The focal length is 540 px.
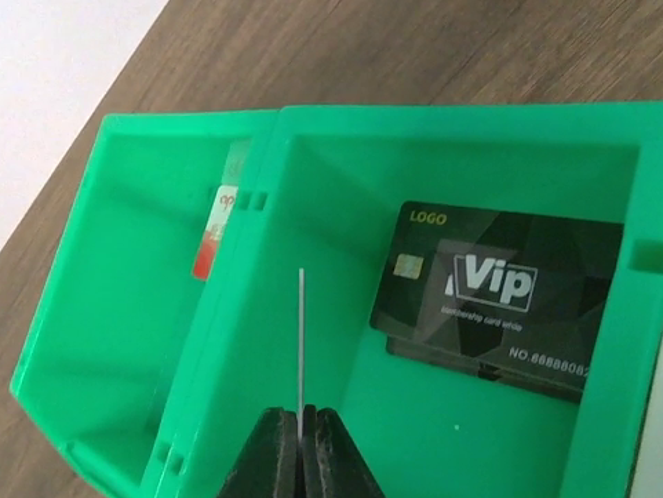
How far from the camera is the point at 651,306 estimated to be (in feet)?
0.362

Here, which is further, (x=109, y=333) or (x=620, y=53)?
(x=109, y=333)

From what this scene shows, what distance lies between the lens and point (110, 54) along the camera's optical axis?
415mm

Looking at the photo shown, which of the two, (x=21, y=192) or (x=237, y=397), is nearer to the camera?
(x=237, y=397)

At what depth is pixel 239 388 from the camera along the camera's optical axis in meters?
0.179

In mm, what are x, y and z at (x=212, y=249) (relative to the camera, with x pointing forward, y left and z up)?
(290, 65, 0)

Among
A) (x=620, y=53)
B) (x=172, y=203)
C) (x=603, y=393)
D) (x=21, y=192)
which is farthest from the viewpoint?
(x=21, y=192)

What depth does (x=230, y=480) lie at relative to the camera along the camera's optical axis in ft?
0.221

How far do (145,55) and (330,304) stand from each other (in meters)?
0.301

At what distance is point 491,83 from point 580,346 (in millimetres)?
119

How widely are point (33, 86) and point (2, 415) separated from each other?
254 millimetres

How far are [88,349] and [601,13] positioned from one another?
27.4 cm

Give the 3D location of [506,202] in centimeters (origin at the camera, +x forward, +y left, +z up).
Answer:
(19.6, -6.2, 1.7)

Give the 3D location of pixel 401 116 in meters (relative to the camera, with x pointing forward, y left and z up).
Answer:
(0.161, -0.021, 0.039)

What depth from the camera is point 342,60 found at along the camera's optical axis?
288 millimetres

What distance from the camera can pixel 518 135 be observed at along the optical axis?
142mm

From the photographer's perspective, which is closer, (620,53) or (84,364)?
(620,53)

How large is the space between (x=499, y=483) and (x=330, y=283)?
3.60 inches

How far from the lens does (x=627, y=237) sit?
11.8 cm

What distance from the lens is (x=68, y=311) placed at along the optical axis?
0.252 meters

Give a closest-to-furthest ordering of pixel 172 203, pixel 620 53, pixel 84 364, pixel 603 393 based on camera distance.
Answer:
pixel 603 393 < pixel 620 53 < pixel 84 364 < pixel 172 203

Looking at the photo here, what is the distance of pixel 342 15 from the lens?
0.298m
